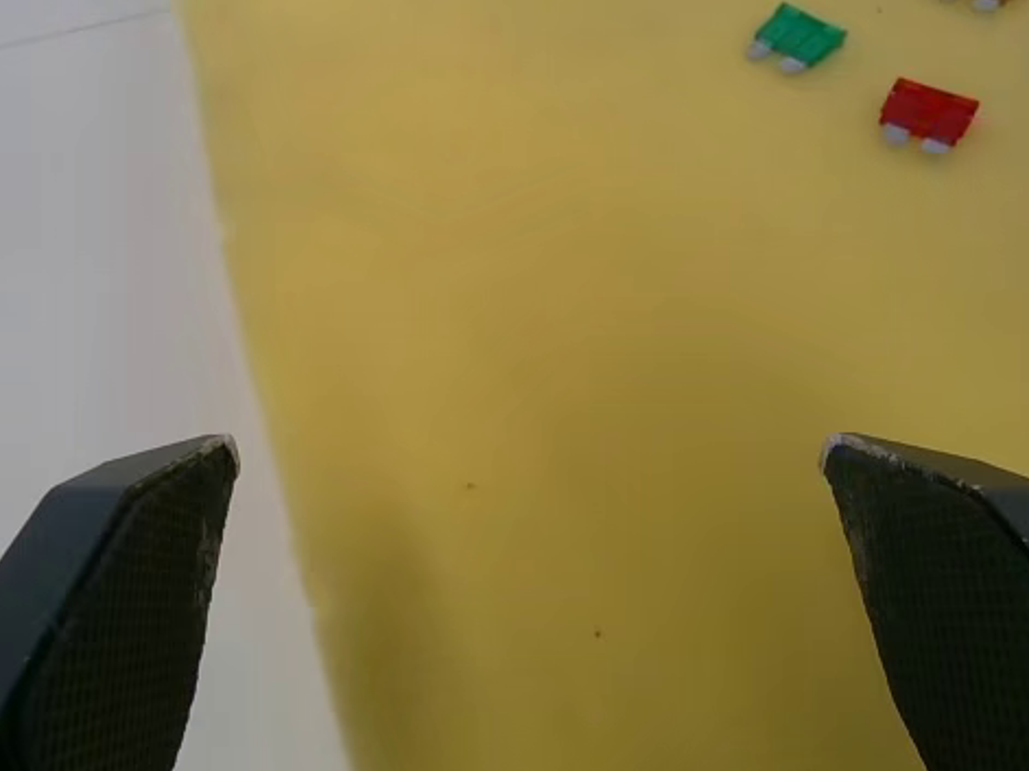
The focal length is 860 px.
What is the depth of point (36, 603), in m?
0.061
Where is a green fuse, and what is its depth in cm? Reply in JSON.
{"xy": [791, 31], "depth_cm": 21.1}
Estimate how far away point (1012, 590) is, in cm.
6.8
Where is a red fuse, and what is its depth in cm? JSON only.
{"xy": [923, 112], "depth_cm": 19.0}
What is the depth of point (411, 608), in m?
0.133
